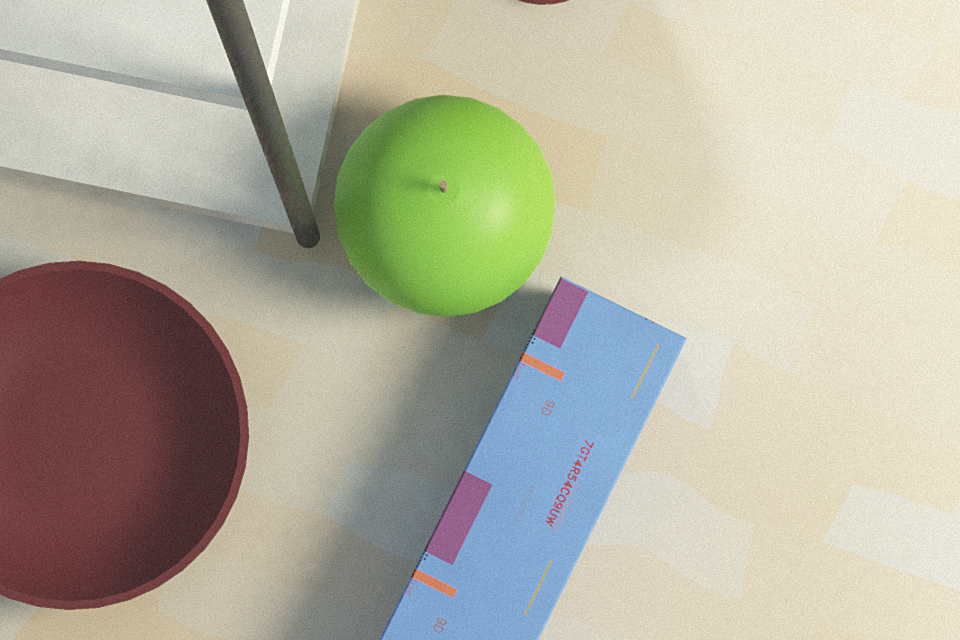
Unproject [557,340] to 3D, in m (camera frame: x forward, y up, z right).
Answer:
(1.133, -0.007, 0.026)

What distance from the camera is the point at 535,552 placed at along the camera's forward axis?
3.690 feet

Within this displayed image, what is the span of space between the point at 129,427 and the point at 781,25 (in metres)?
0.266

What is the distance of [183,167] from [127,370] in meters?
0.072

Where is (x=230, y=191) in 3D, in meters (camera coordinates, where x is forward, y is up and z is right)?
(1.162, 0.044, -0.085)

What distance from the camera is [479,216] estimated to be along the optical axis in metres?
1.111

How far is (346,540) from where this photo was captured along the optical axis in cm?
116.5

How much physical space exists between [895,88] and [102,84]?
275 mm

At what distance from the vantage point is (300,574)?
1163 mm

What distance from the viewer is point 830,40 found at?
3.890 feet

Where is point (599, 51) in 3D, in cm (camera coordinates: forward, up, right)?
(118.5, 9.4, 4.2)

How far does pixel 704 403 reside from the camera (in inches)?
46.07

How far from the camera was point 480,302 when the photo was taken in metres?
1.132

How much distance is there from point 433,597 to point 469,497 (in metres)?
0.035

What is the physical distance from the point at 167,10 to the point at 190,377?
0.250m

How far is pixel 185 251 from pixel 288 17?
8.8 centimetres

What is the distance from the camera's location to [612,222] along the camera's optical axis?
3.865 feet

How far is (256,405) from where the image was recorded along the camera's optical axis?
46.08 inches
